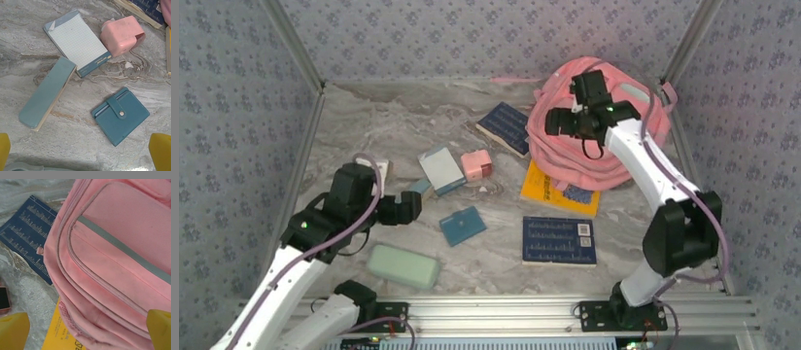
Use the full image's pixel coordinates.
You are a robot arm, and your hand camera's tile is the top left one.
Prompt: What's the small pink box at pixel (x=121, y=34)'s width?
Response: I'd put it at 8.8 cm.

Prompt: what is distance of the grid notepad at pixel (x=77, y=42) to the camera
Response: I'd estimate 32.4 cm.

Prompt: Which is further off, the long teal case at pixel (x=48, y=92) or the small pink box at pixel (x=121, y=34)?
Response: Farther: the small pink box

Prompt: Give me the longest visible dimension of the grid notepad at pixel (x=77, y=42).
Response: Approximately 14.7 cm.

